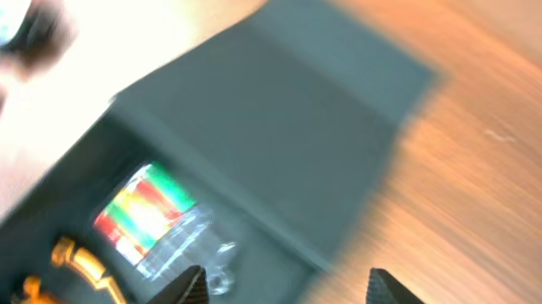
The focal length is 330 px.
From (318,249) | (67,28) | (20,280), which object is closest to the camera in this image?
(318,249)

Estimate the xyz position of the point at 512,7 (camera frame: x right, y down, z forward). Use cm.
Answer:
(27.3, -16.4, 36.0)

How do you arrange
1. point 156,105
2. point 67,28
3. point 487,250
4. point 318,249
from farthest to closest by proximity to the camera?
point 67,28
point 487,250
point 156,105
point 318,249

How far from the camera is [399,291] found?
0.073 meters

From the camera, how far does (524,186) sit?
0.324 metres

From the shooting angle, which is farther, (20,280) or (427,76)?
(427,76)

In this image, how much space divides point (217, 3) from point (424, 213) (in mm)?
302

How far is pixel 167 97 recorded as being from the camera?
252 millimetres

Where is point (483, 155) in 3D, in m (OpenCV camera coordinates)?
(0.221, 0.004, 0.329)

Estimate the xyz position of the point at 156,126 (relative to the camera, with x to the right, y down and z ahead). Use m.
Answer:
(-0.080, -0.018, 0.236)

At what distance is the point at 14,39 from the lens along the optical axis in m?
0.331

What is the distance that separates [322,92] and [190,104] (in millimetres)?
131

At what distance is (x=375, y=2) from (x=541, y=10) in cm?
19.3

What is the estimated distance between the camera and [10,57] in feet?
1.072

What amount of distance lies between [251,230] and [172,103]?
0.129 m

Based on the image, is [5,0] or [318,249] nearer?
[318,249]

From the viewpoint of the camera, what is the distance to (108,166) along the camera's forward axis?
0.281 meters

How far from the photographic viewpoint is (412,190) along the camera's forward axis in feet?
1.039

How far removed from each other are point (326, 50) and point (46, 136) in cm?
28.2

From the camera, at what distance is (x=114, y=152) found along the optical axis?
27.4 centimetres

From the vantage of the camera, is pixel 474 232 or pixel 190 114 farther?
pixel 474 232

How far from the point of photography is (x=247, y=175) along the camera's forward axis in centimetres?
23.8

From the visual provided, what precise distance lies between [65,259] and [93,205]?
5.1cm
